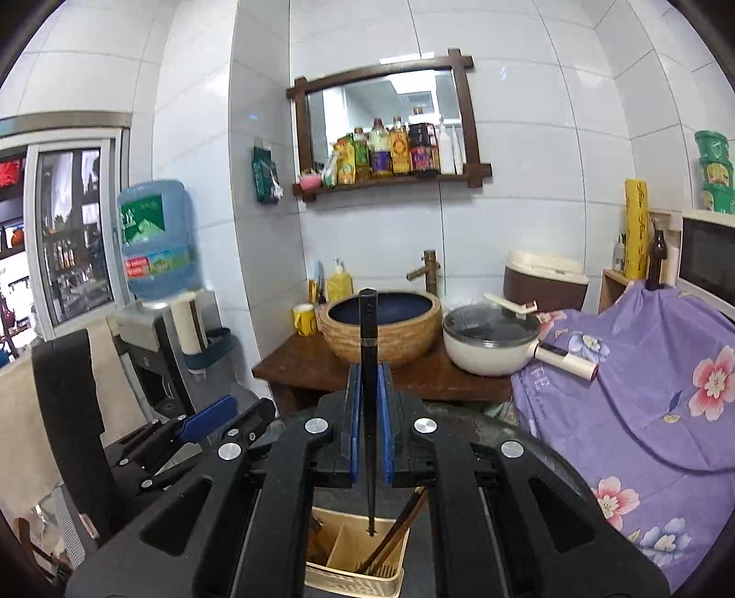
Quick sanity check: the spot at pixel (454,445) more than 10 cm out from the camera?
no
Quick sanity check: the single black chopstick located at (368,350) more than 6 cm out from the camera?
yes
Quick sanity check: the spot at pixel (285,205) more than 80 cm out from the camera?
yes
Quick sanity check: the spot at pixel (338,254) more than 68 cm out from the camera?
yes
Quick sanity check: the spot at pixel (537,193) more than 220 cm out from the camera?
no
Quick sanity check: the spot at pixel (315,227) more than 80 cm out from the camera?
yes
